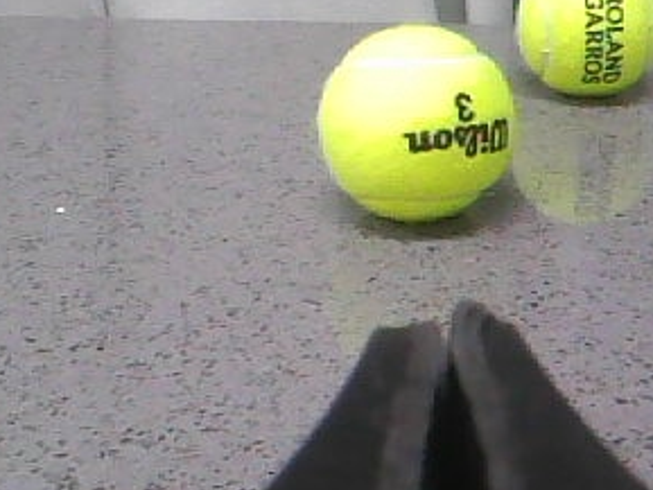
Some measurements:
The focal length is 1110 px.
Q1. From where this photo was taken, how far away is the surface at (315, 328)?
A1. It's about 32.9cm away.

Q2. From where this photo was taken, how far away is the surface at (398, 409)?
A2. It's about 9.7cm away.

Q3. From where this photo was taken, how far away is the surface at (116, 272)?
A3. It's about 36.9cm away.

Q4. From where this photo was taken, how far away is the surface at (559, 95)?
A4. It's about 51.5cm away.

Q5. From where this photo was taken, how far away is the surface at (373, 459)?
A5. It's about 8.9cm away.

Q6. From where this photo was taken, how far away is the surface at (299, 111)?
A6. It's about 50.5cm away.

